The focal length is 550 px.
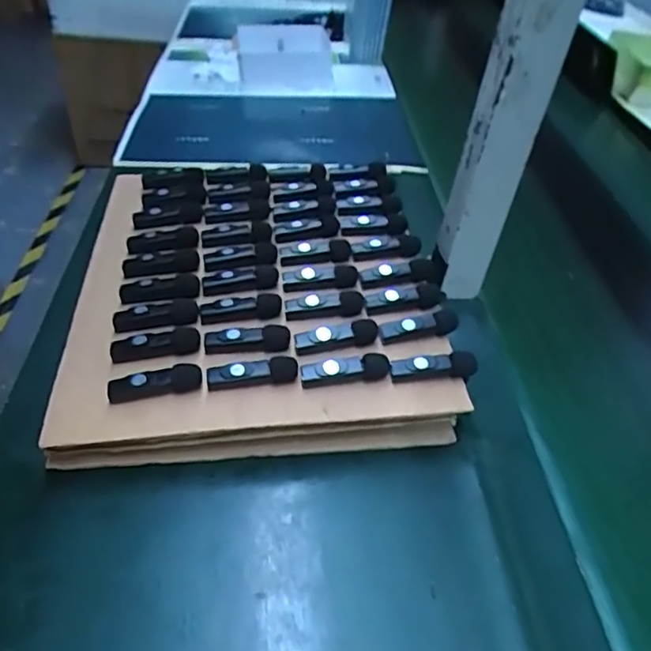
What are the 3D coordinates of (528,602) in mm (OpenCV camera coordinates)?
(127, 174, 347)

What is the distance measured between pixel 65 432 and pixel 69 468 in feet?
0.125

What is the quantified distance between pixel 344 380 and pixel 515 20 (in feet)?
0.892

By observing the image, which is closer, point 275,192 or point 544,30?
point 544,30

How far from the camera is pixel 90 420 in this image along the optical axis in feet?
1.254

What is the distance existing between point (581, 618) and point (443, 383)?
6.66 inches

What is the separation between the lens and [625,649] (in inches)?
13.26

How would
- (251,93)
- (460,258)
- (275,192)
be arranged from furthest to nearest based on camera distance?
1. (251,93)
2. (275,192)
3. (460,258)

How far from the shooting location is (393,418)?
1.296 ft

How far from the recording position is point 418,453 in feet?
1.365

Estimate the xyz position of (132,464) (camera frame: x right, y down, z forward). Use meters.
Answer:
(-0.139, 0.100, 0.400)

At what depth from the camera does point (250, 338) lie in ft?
1.377

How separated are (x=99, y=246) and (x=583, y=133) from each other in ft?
2.948

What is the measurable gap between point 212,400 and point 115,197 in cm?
28.3

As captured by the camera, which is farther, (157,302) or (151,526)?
(157,302)

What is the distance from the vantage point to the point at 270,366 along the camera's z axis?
0.396 m

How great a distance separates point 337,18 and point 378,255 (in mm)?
722

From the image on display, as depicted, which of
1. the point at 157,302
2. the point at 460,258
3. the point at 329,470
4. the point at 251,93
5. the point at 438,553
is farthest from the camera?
the point at 251,93

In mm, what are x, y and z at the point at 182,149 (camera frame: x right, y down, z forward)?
(-200, -245, 772)

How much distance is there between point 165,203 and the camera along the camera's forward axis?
554 mm

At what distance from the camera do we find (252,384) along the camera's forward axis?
1.310ft

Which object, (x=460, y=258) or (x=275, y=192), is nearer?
(x=460, y=258)

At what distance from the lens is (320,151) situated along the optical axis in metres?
0.779
